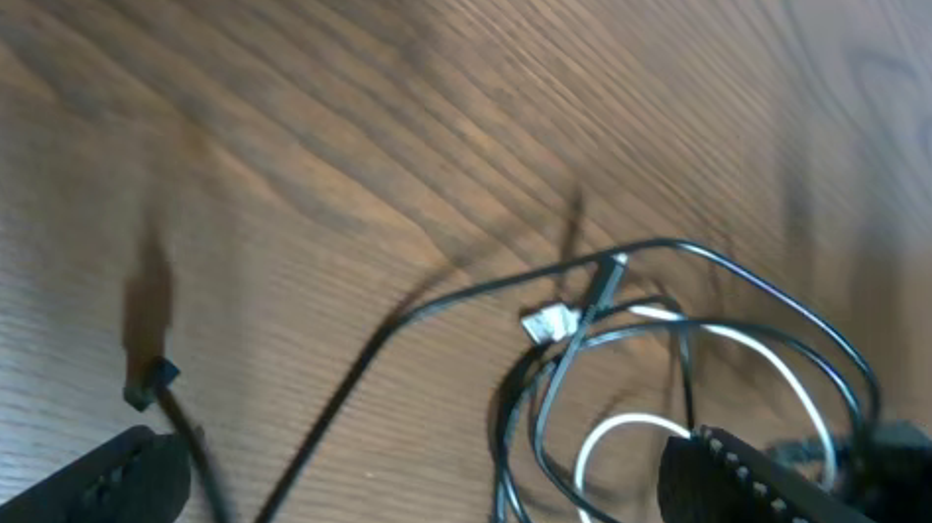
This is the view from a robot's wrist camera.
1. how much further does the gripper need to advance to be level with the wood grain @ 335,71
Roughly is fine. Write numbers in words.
fifteen centimetres
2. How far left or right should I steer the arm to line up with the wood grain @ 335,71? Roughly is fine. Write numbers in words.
left by three centimetres
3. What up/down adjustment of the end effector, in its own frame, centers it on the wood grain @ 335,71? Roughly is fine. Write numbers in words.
up by three centimetres
